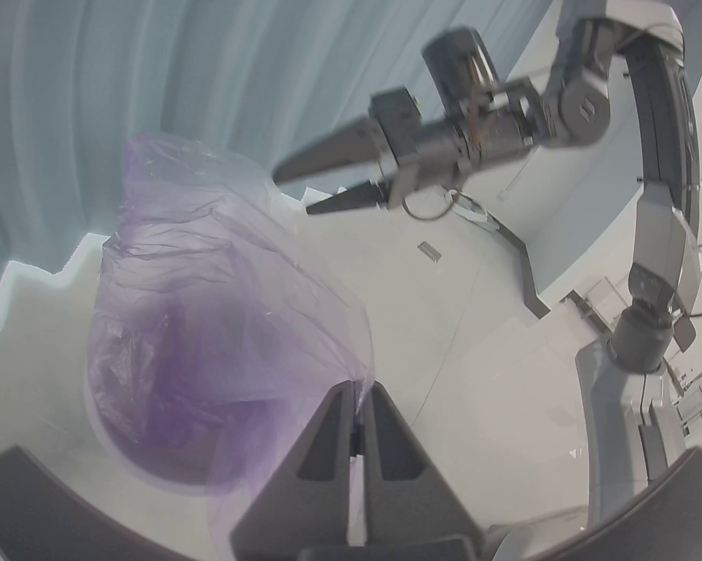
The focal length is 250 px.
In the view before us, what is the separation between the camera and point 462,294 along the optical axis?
1003mm

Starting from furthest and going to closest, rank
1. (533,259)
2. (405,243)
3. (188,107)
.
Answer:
(533,259), (405,243), (188,107)

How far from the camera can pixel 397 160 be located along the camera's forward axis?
147 millimetres

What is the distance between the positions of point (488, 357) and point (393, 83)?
105.2 cm

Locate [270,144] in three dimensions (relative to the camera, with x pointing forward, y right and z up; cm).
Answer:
(56.7, -21.4, 35.3)

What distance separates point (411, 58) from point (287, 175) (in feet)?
3.025

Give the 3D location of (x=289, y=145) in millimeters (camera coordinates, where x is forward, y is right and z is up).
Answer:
(657, -187, 401)

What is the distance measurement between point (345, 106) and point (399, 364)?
773 mm

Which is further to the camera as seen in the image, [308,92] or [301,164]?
[308,92]

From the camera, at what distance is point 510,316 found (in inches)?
42.55

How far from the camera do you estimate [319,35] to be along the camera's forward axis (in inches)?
15.36

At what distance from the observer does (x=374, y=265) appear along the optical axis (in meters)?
0.847

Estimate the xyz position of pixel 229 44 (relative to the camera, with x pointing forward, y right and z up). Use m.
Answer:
(0.287, -0.218, 0.409)

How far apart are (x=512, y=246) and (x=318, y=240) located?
194.6cm

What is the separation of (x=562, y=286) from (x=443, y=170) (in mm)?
1445

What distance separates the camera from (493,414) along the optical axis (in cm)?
64.1

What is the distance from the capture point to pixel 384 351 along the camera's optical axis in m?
0.627

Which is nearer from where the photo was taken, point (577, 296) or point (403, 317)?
point (403, 317)

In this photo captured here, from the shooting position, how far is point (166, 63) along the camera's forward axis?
10.82 inches

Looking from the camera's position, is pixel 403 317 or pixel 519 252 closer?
pixel 403 317

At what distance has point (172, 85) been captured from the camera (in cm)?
31.3

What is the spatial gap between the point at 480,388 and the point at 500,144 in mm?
752

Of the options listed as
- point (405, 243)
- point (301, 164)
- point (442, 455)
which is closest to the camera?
point (301, 164)
